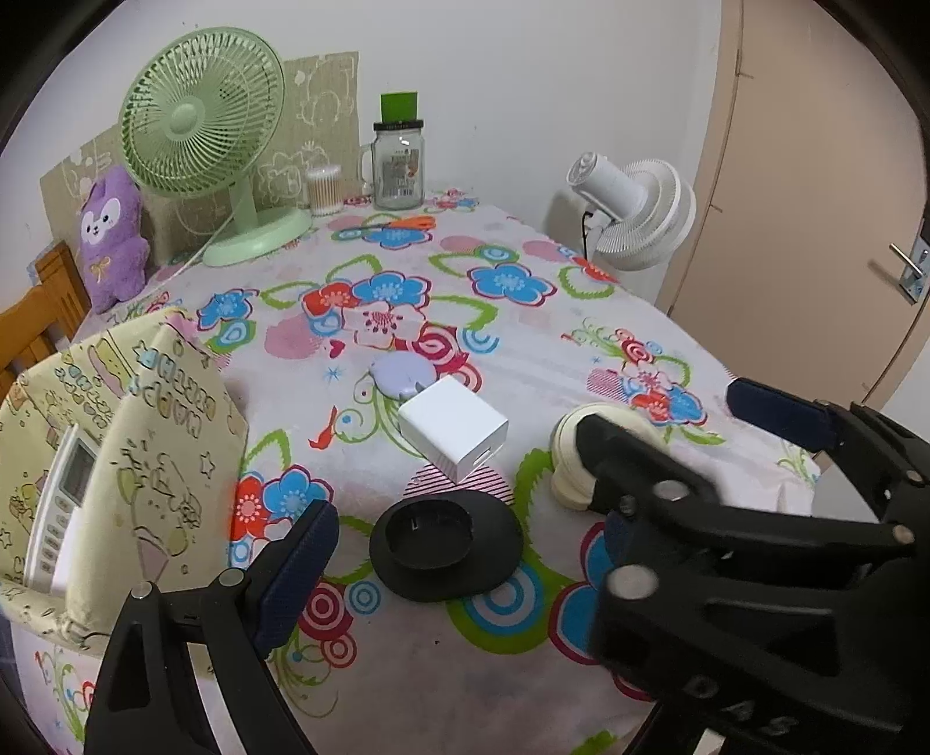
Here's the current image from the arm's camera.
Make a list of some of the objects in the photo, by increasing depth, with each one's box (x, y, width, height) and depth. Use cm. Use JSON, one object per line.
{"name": "white power adapter", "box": [398, 375, 110, 109], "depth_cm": 18.0}
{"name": "light purple round object", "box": [370, 351, 67, 50], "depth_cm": 22.1}
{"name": "glass mason jar", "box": [358, 120, 67, 91], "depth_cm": 39.9}
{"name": "orange scissors", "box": [385, 215, 51, 16], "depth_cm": 42.6}
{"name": "cotton swab container", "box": [306, 165, 39, 51], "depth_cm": 43.7}
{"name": "white electric fan", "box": [567, 152, 129, 119], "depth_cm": 59.1}

